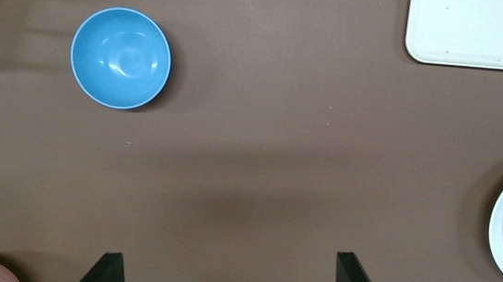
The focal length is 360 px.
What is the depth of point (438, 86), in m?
0.537
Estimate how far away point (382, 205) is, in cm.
56.1
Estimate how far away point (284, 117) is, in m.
0.545
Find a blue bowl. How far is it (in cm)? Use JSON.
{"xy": [119, 48], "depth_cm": 52.5}
